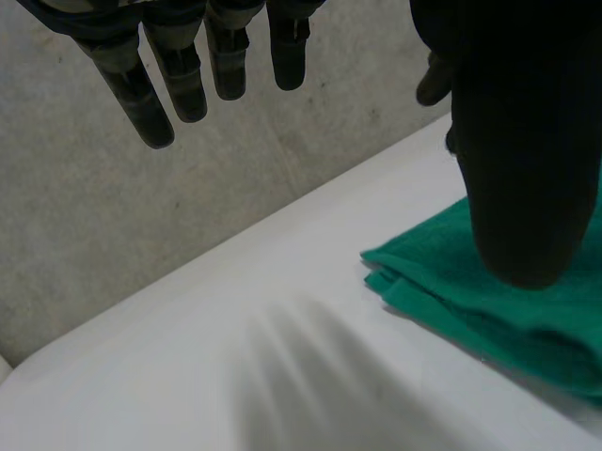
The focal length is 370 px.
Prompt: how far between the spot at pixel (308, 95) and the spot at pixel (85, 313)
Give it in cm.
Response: 55.6 cm.

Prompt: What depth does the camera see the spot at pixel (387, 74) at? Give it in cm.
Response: 73.9 cm.

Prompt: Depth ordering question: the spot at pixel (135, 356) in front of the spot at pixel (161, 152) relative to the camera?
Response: Yes.

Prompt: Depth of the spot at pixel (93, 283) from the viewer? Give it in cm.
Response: 62.4 cm.

